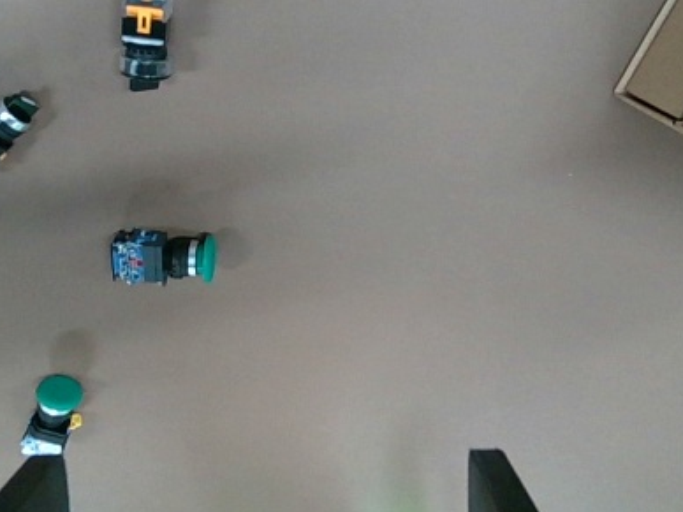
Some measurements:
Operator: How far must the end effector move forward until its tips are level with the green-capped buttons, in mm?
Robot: 367 millimetres
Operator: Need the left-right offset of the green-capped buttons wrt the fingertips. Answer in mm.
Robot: left: 102 millimetres
